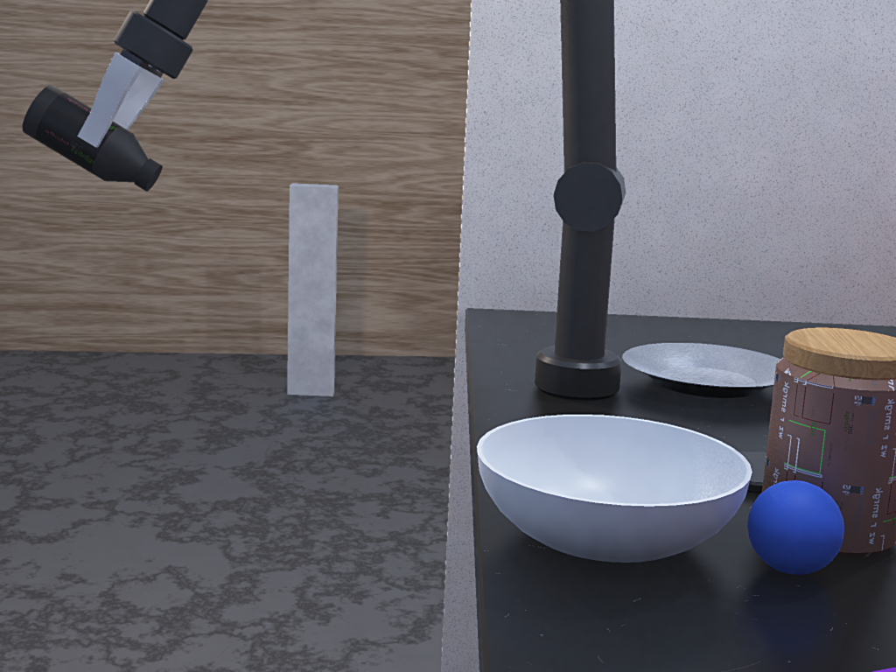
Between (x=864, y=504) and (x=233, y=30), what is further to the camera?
(x=233, y=30)

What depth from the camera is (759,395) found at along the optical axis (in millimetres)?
1101

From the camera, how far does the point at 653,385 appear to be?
1.121 metres

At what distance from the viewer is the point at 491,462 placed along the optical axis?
766 millimetres

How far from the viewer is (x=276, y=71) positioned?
11.886 ft

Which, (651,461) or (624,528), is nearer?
(624,528)

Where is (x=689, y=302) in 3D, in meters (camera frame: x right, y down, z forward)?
(0.301, -0.042, 1.436)

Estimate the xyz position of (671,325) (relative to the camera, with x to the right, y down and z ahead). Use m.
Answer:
(0.269, -0.013, 1.393)

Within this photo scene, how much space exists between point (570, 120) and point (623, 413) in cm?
26.4

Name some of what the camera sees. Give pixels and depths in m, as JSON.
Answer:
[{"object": "jar", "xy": [839, 429], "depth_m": 0.714}, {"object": "bowl", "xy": [612, 475], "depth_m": 0.810}]

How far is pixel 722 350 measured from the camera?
1.200 metres

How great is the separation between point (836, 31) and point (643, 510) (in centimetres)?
90.9

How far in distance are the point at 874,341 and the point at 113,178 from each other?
28.67 inches

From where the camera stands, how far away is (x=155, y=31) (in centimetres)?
109.2

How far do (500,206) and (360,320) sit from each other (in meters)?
2.457

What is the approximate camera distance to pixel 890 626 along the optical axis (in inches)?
25.42

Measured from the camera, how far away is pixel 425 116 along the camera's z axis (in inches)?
145.89

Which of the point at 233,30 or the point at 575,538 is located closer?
the point at 575,538
